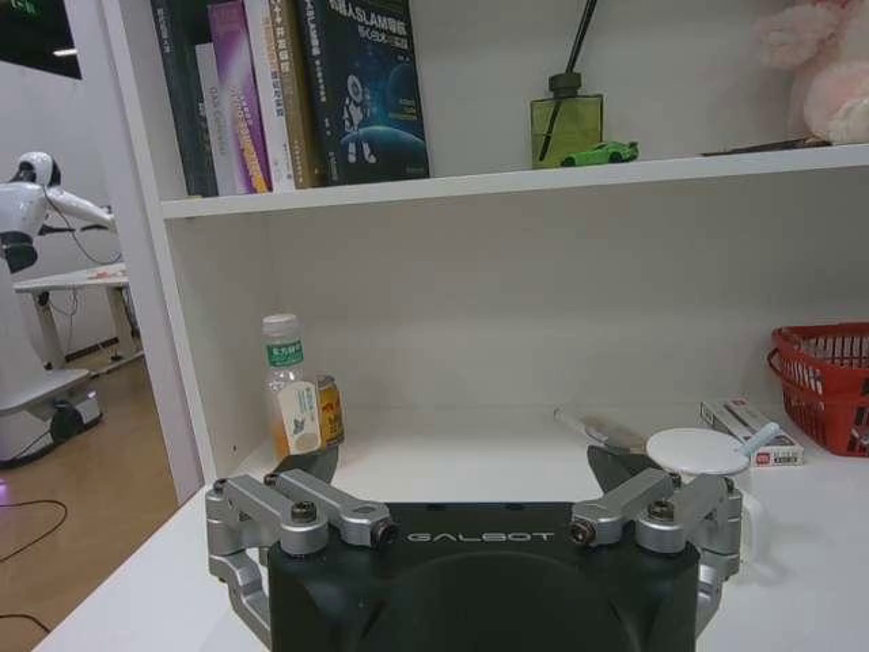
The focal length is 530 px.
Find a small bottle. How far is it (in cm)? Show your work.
Pixel: (575, 132)
Edges: (531, 120), (602, 120)
Apparent span = 602 - 531 = 71 px
True span ≈ 8.5 cm
Depth = focal length · true span / apparent span = 530 · 8.5 / 71 = 63.5 cm
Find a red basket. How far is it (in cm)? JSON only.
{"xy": [822, 366], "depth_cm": 58.0}
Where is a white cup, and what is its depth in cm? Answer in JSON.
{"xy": [686, 451], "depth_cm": 45.2}
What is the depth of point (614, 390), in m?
0.777
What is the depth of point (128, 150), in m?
0.796
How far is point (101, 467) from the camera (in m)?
2.315
